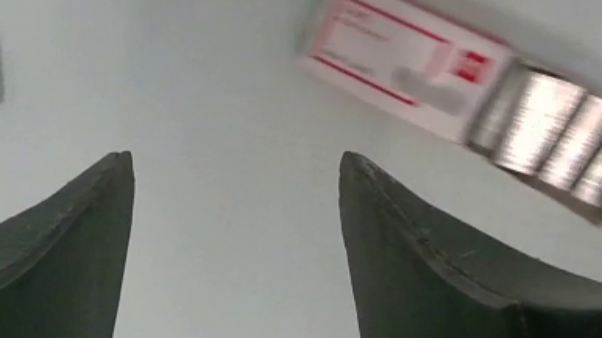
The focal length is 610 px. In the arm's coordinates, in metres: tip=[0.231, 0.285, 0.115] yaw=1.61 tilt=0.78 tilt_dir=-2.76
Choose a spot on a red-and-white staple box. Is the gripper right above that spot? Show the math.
Red-and-white staple box: at (405, 51)
Spot straight below the gripper: (314, 103)
Gap right in the picture: about 0.034 m
Gap up in the picture: about 0.022 m
Picture right, in the arm's axes = (cos(yaw), sin(yaw)) = (cos(1.61), sin(1.61)) = (-0.039, 0.999)
Picture up, in the arm's axes = (-sin(yaw), cos(yaw)) = (-0.999, -0.039)
Move = gap right * picture right + gap up * picture up = 0.034 * (-0.039, 0.999) + 0.022 * (-0.999, -0.039) = (-0.023, 0.033) m
New position = tip + move = (0.231, 0.285) + (-0.023, 0.033) = (0.208, 0.318) m
Distance to move = sqrt((-0.023)^2 + 0.033^2) = 0.040 m
Lined up (within 0.02 m)? 0.040 >= 0.02, so no
